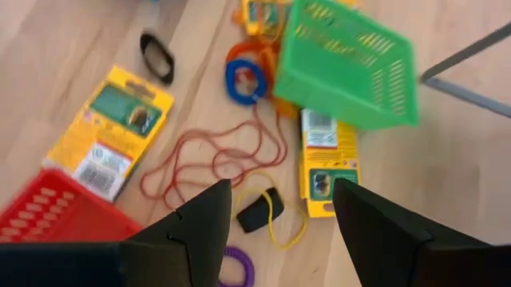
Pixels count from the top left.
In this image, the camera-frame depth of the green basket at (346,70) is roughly 12.9 in.
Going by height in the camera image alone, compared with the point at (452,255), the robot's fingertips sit higher.
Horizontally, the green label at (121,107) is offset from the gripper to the left.
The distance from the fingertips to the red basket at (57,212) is 8.7 in.
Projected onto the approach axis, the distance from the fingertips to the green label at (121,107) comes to 6.0 in.
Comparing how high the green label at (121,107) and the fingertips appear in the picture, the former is higher.
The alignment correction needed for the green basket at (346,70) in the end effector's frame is 4.1 in right and 1.2 in up.
